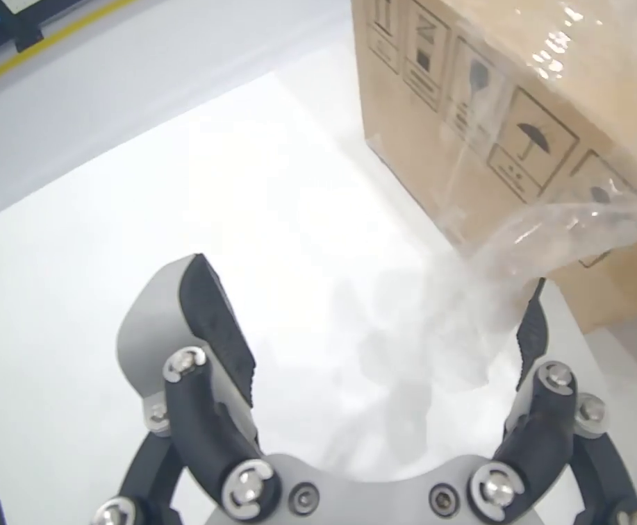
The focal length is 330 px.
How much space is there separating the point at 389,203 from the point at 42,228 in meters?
0.32

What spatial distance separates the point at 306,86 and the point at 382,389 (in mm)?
312

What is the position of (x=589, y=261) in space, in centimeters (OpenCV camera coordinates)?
(11.8, -0.1, 12.6)

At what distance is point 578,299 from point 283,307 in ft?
0.64

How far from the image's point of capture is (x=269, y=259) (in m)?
0.28

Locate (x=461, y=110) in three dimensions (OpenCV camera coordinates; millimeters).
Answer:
(70, -76, 155)

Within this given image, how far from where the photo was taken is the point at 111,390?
10.32 inches

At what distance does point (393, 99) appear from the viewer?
212mm

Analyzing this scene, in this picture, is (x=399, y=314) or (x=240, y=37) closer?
(x=399, y=314)

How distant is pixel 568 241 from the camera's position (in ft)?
0.43

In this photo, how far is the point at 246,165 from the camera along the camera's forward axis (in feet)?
1.08

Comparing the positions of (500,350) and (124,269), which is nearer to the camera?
(500,350)

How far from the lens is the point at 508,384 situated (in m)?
0.21

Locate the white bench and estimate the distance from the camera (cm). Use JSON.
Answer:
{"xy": [165, 192], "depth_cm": 33.0}

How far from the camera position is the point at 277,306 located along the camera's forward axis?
0.27 m

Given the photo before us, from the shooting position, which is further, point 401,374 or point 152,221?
point 152,221

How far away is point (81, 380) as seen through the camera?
271 millimetres

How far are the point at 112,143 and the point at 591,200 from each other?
1.41 meters
